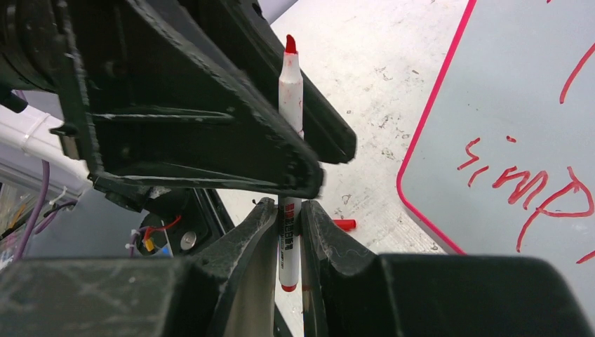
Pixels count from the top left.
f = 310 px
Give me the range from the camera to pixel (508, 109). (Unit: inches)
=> 8.9
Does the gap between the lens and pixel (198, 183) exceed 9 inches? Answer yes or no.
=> No.
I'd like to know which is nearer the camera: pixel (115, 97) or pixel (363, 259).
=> pixel (363, 259)
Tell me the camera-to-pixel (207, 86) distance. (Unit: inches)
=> 3.8
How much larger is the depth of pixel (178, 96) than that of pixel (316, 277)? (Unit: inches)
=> 1.3
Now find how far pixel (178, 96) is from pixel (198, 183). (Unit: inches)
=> 1.2
